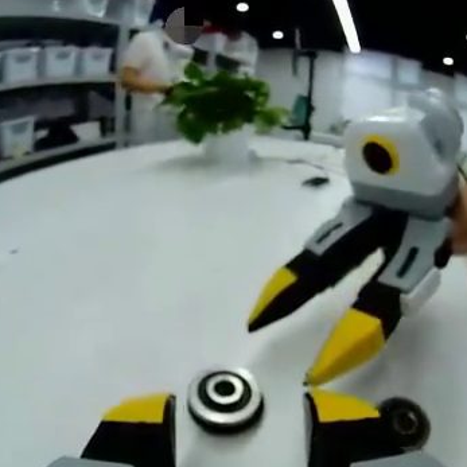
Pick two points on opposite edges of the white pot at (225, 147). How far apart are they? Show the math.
Physical size ≈ 12.8 cm
Opposite edges: (203, 144), (248, 144)
Size in the image = 248 - 203 = 45 px
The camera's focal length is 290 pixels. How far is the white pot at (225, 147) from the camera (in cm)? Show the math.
Depth = focal length * physical size / size in the image = 290 * 12.8 / 45 = 82.5 cm
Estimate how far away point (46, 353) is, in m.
0.175
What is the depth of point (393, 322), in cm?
13.7
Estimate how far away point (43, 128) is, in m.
1.726
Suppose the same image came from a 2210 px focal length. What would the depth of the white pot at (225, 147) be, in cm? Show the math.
Depth = focal length * physical size / size in the image = 2210 * 12.8 / 45 = 628.6 cm
